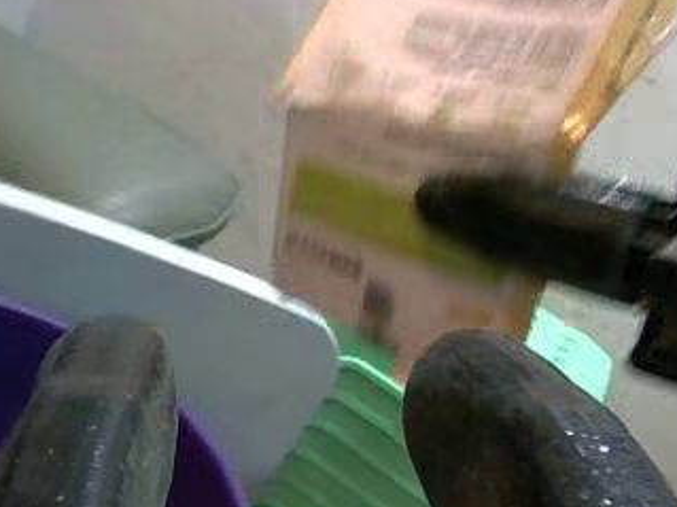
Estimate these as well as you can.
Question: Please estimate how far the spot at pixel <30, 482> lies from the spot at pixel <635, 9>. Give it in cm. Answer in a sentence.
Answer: They're about 27.4 cm apart.

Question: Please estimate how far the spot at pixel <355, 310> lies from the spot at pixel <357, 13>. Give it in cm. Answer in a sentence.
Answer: They're about 11.8 cm apart.

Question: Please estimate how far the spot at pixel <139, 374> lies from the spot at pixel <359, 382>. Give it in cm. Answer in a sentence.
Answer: They're about 71.2 cm apart.

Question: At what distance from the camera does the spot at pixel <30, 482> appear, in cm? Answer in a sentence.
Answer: It's 6.2 cm away.

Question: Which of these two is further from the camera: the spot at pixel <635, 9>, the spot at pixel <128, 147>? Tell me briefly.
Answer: Looks like the spot at pixel <128, 147>.

